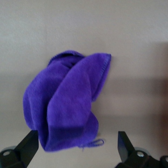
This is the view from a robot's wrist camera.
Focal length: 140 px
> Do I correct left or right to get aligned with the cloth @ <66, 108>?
Left.
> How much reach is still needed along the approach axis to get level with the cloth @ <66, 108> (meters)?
0.010 m.
